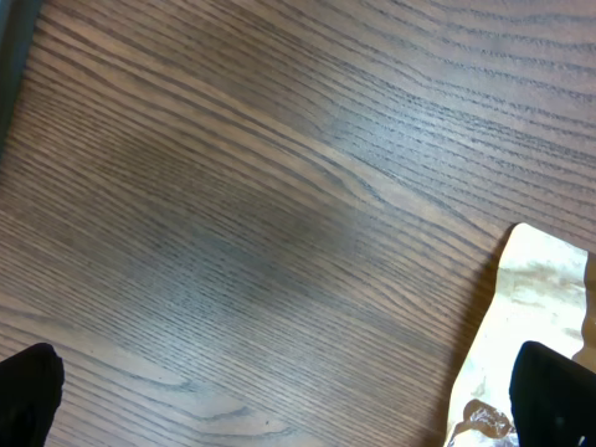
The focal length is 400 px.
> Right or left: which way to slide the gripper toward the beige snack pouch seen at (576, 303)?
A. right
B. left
A
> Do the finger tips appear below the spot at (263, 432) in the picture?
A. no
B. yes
A
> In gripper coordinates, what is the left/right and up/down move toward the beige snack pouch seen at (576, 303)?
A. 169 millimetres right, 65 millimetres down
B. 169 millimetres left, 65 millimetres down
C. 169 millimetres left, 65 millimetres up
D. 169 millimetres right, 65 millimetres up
A
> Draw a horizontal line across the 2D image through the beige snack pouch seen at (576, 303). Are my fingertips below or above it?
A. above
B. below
B
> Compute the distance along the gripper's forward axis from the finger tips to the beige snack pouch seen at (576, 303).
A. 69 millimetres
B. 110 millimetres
B
